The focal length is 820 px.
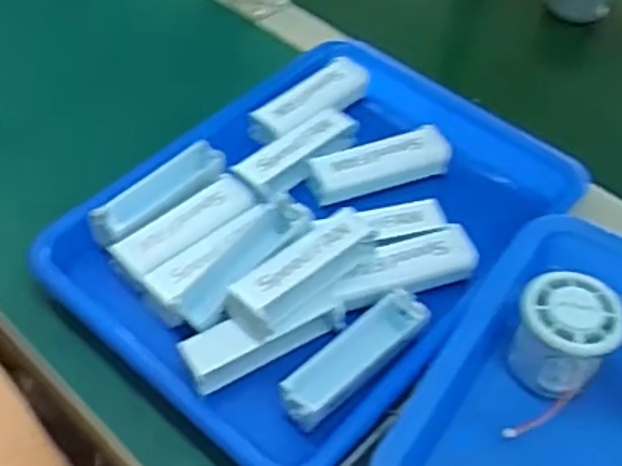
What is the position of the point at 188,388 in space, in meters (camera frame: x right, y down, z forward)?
(-0.073, 0.094, 0.492)

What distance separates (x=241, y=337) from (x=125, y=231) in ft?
0.368

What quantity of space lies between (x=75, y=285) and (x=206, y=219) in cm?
9.6

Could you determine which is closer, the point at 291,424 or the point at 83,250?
the point at 291,424

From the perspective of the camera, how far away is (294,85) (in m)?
0.656

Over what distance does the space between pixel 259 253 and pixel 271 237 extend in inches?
0.53

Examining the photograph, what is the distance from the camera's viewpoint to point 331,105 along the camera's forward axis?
631mm

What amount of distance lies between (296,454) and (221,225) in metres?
0.163

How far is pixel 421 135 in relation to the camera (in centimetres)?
61.6

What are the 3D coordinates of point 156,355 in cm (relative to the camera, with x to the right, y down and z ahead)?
(-9.5, 7.5, 50.3)

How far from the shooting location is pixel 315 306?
0.516m

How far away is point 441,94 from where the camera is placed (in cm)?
67.6

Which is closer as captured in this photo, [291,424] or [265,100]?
[291,424]

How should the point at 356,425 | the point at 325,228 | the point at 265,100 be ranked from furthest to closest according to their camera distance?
the point at 265,100, the point at 325,228, the point at 356,425

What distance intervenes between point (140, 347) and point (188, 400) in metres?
0.048

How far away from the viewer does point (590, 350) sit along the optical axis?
18.40 inches

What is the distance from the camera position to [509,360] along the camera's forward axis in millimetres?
520

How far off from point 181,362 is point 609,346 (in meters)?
0.249

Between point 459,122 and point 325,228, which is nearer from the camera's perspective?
point 325,228

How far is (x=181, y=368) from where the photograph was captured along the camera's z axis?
0.498 meters

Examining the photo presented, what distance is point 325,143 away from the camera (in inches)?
23.92

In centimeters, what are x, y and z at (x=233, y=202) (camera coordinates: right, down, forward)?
(-5.4, -2.1, 56.3)

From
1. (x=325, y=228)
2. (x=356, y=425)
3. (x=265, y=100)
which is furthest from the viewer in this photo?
(x=265, y=100)
